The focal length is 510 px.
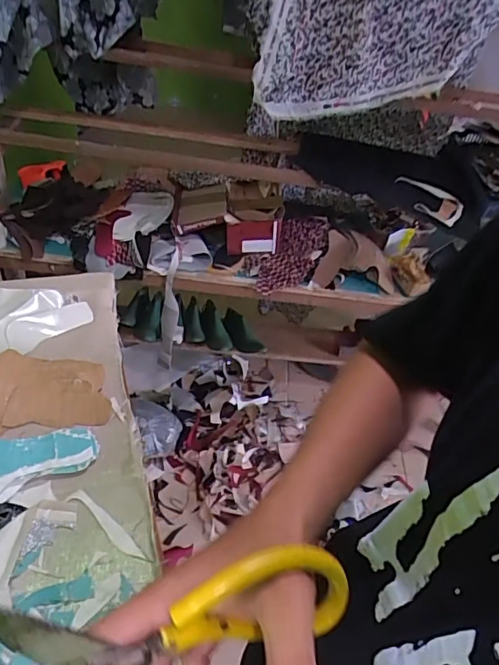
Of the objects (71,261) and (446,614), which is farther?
(71,261)

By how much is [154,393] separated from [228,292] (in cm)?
60.3

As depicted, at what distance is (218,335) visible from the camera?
1715 millimetres

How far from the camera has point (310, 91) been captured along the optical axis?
1.109 m

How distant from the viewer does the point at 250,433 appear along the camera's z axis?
175.8 centimetres

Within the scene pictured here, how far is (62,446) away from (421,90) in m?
0.996

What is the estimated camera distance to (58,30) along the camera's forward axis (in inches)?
39.23

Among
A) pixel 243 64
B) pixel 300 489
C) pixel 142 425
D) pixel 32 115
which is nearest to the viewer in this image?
pixel 300 489

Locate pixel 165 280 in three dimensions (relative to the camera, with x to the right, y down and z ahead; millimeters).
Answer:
(-218, -132, 1315)

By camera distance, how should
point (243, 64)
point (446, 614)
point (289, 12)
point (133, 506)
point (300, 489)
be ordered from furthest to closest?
point (243, 64) → point (289, 12) → point (133, 506) → point (300, 489) → point (446, 614)

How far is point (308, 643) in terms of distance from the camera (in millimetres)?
212

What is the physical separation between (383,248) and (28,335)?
3.319 feet

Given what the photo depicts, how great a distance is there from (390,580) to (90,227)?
1.178 metres

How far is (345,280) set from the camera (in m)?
1.401

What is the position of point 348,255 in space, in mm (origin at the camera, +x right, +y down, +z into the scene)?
(269, -207, 1422)

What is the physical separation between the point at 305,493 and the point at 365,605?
3.80 inches

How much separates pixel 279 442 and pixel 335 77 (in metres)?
1.120

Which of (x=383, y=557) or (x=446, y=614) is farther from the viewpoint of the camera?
(x=383, y=557)

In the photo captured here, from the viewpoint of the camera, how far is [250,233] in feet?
4.548

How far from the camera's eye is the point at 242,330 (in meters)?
1.776

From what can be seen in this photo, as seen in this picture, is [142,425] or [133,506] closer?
[133,506]

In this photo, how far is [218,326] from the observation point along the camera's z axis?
1.749 meters

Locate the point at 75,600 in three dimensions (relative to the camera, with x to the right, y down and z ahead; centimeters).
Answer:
(-22.0, 34.0, 61.5)
